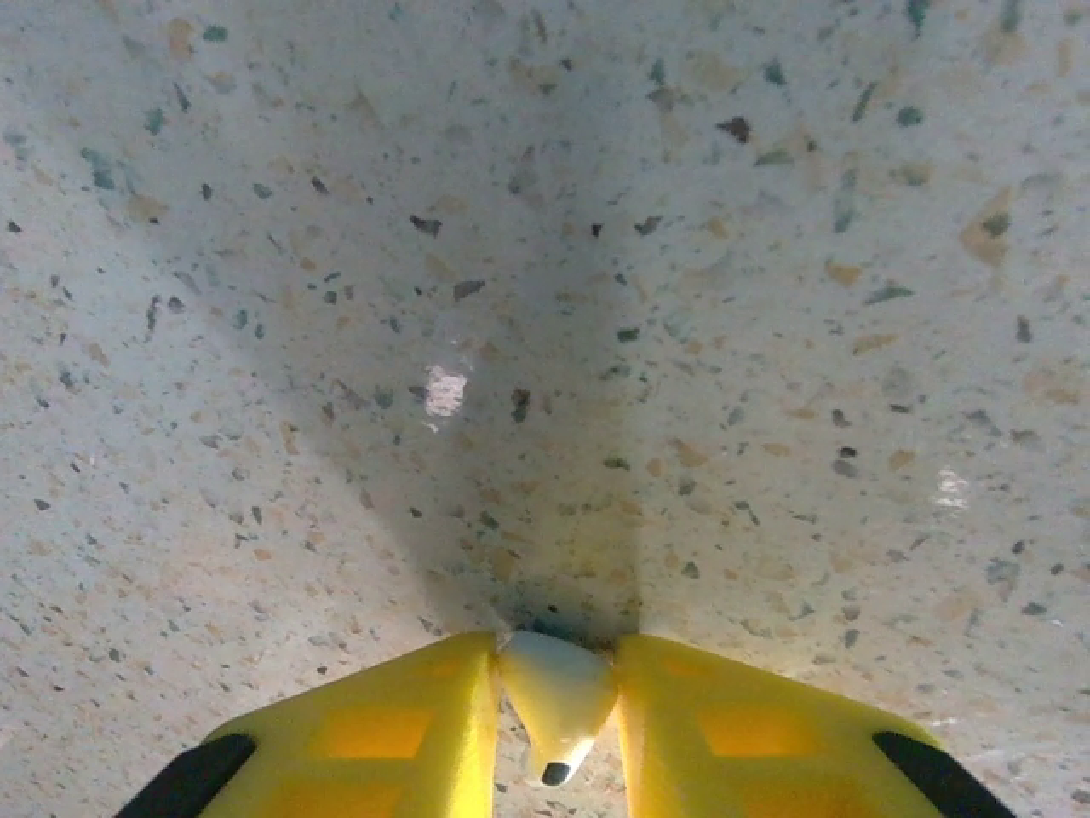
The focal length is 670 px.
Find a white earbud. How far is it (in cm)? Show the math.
Location: (549, 679)
Endpoints: (540, 633), (586, 754)
Span in pixels = sqrt((586 - 540)^2 + (754 - 633)^2) = 129 px
Physical span ≈ 1.7 cm
Distance = focal length * physical span / span in pixels = 670 * 1.7 / 129 = 8.8 cm
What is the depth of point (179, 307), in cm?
8.1
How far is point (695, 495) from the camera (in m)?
0.076
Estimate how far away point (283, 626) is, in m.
0.108
